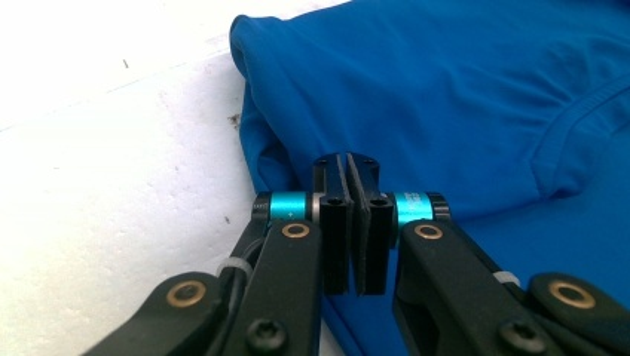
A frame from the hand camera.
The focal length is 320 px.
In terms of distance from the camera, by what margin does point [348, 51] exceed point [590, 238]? 0.032 m
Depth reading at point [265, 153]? 0.114 m
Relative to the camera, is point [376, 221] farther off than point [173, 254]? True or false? false
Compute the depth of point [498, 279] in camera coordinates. 0.063 m
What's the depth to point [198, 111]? 0.137 m
